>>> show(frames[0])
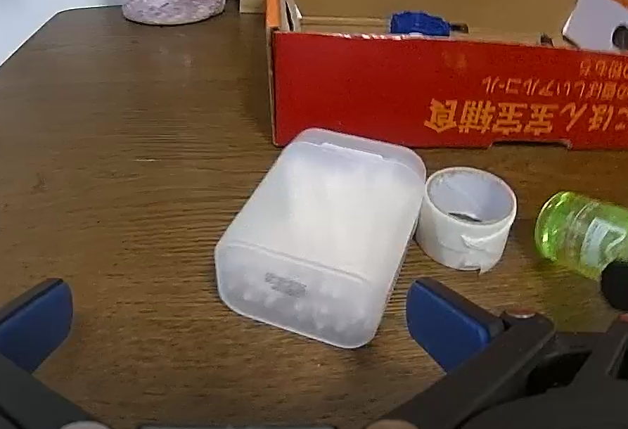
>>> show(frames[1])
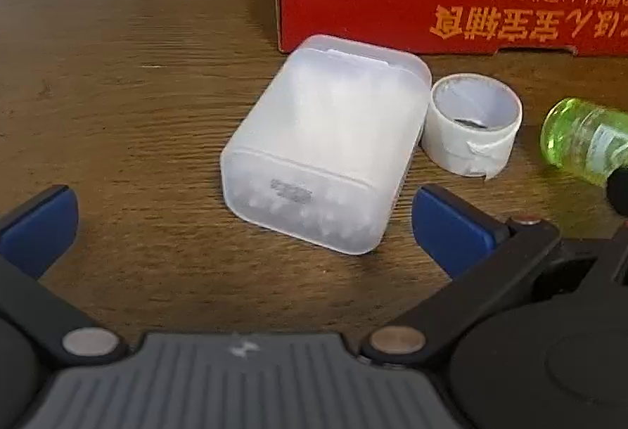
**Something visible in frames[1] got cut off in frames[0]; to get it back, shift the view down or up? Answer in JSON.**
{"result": "down"}

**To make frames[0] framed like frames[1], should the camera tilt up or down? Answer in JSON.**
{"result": "down"}

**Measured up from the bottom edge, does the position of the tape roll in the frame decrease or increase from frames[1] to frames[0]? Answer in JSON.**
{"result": "decrease"}

